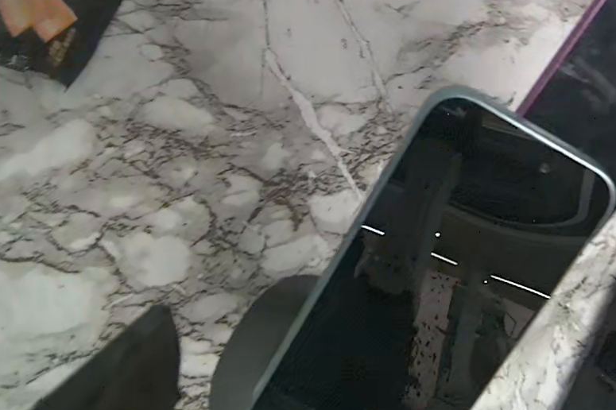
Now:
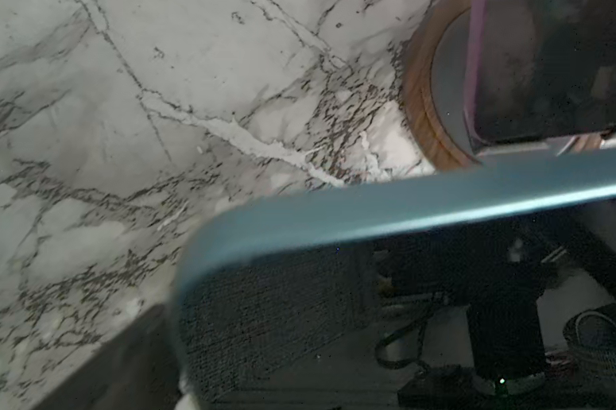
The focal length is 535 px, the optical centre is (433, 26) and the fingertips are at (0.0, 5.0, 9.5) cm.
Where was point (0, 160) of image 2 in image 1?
[165, 31]
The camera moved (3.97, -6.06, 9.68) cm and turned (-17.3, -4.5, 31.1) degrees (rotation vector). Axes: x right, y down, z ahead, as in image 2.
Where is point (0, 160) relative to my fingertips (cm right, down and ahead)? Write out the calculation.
Match in image 1: (165, 31)
Lens distortion: small
With the camera's turn undone = (165, 31) rotated by (17.3, 4.5, -31.1) degrees = (211, 2)
Disparity in x = 211 - 0 = 211 px
Pixels from centre = 211 - 433 = -222 px
Depth = (focal length · move right - pixels from centre · move ahead) / disparity = (535 · 3.97 - (-222) · 9.68) / 211 = (2123.95 - (-2148.96)) / 211 = 4272.91 / 211 = 20.3 cm
Right of the camera ≈ -16.6 cm
Down from the camera ≈ 4.7 cm
From the fingertips = (right, down, depth) - fingertips = (-16.6, 4.7, 20.3) - (0.0, 5.0, 9.5) = (-16.6, -0.3, 10.8) cm
Between the fingers? no
